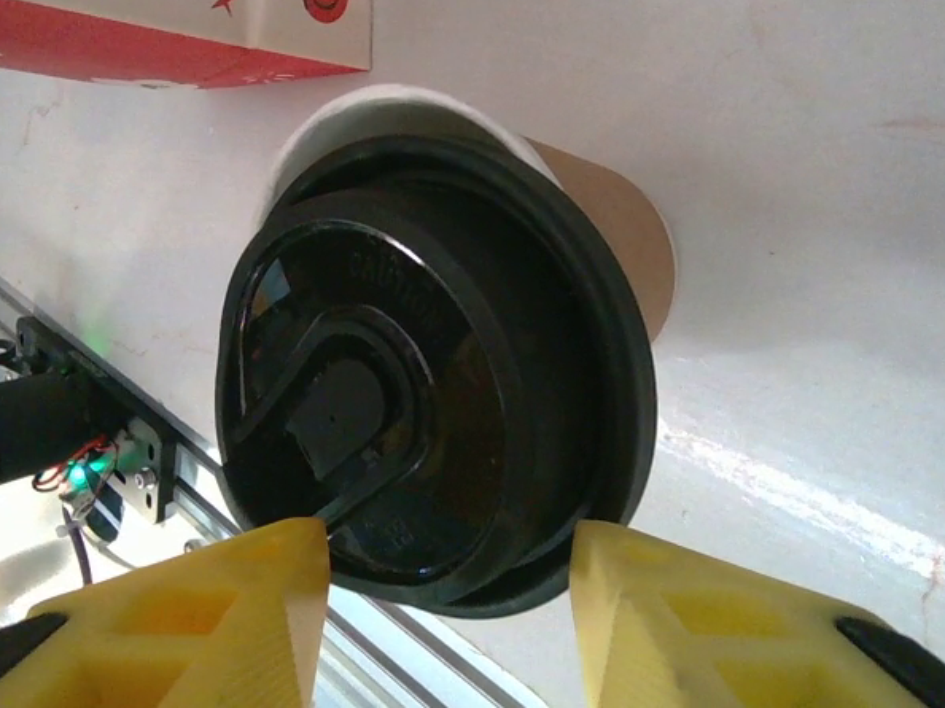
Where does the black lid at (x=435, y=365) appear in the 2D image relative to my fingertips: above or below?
In the 2D image, the black lid at (x=435, y=365) is above the fingertips.
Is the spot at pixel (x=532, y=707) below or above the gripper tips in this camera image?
In the camera image, the spot at pixel (x=532, y=707) is below the gripper tips.
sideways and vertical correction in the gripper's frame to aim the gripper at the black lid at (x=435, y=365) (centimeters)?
You'd move 0.2cm left and 2.6cm up.
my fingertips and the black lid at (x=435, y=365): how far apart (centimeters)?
2.8cm, roughly.
